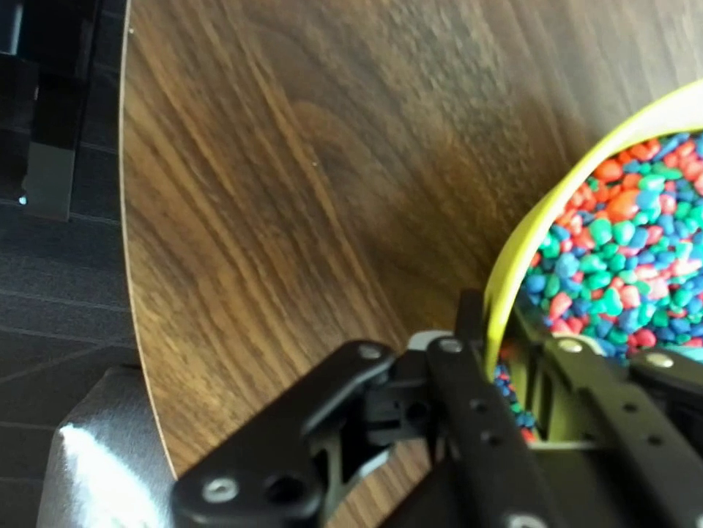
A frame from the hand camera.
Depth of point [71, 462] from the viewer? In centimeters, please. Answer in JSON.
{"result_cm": 89.1}
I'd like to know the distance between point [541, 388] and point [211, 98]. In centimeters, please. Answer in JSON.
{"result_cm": 13.2}
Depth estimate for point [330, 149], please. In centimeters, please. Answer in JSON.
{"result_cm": 18.5}
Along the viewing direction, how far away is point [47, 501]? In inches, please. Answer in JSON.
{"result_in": 36.4}
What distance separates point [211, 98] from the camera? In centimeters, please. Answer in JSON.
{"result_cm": 17.6}
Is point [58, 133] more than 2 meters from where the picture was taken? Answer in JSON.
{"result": false}
